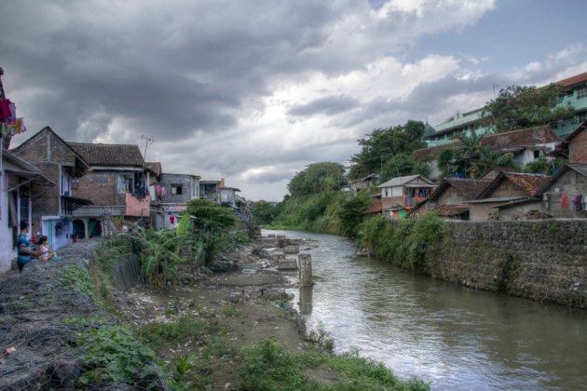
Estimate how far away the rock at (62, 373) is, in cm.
388.7
